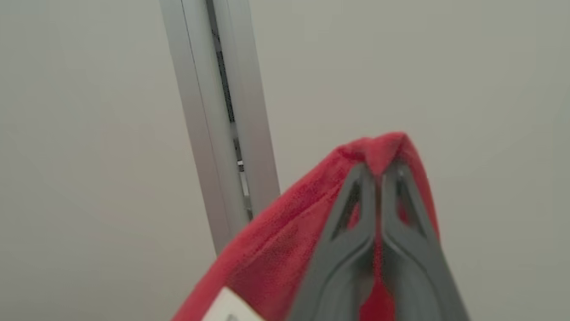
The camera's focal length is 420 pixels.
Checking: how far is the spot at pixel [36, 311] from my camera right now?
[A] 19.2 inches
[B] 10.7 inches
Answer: [A] 19.2 inches
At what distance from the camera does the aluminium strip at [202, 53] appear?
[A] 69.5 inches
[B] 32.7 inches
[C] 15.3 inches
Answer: [C] 15.3 inches
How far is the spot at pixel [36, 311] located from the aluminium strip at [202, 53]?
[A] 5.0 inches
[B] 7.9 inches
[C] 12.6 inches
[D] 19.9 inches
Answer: [C] 12.6 inches
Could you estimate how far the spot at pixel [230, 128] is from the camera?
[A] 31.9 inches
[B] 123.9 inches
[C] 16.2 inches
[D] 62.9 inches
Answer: [C] 16.2 inches
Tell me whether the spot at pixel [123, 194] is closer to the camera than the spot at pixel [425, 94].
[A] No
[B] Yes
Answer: [A] No
